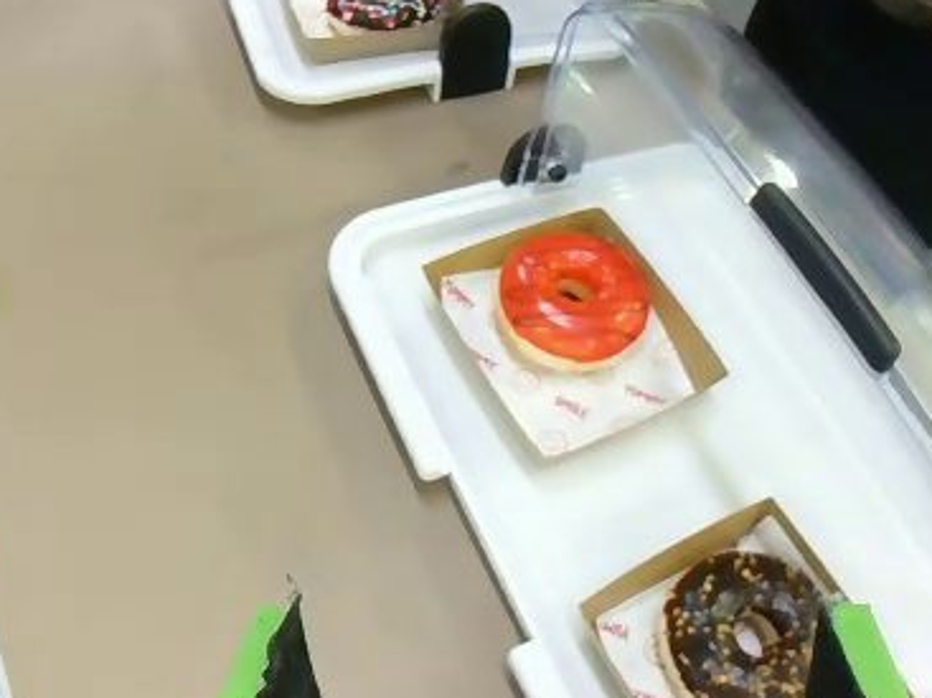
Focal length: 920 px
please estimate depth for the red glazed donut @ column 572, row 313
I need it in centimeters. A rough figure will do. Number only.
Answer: 52
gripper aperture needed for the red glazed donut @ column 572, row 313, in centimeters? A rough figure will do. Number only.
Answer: 9
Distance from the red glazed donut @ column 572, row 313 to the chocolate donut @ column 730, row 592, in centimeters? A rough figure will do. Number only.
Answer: 18
